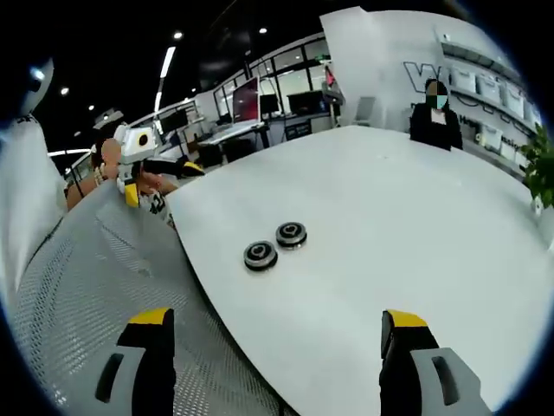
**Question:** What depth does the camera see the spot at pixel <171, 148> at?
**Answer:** Approximately 106.0 inches.

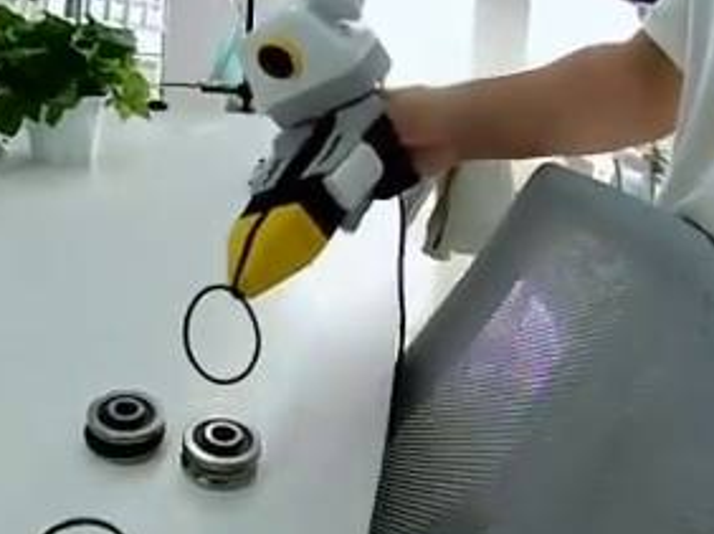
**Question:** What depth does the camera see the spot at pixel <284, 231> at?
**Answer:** Approximately 10.0 inches.

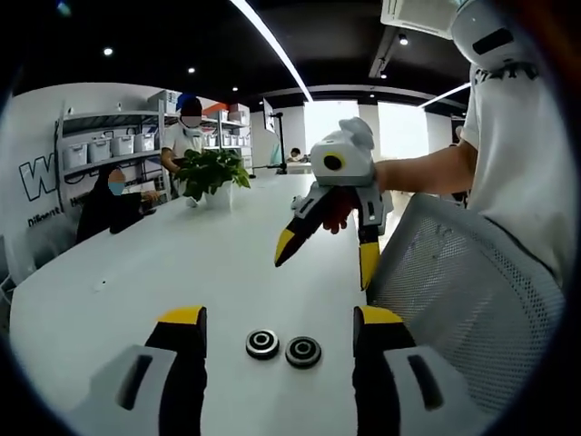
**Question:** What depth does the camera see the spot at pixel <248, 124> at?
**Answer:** Approximately 175.9 inches.

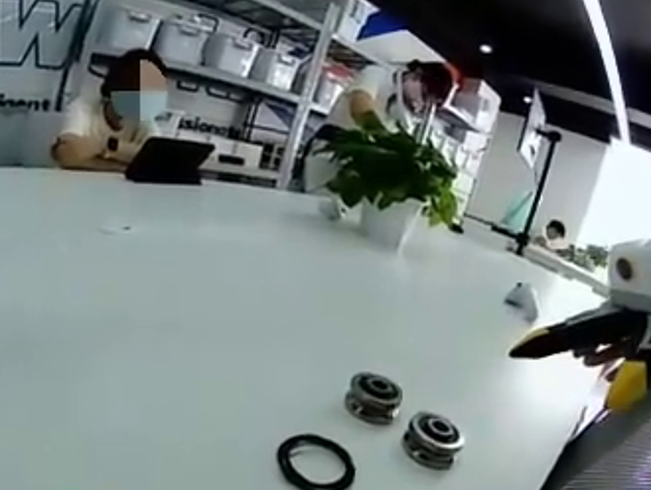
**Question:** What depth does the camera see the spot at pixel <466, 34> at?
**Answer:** Approximately 170.6 inches.

